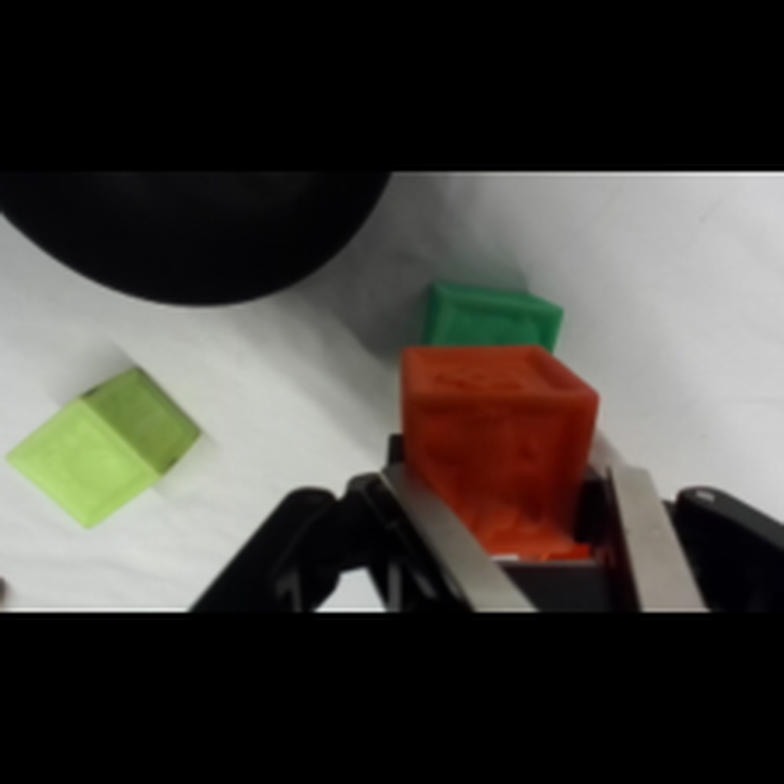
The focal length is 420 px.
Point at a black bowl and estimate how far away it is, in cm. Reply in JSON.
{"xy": [194, 229], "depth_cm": 21.4}
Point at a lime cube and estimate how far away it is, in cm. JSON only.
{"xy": [106, 449], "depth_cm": 21.0}
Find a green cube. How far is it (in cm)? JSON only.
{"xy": [491, 320], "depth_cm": 18.6}
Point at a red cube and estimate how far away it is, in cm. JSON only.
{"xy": [495, 439], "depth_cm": 11.7}
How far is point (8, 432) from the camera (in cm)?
26.1
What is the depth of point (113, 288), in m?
0.168
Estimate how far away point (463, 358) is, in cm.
14.3
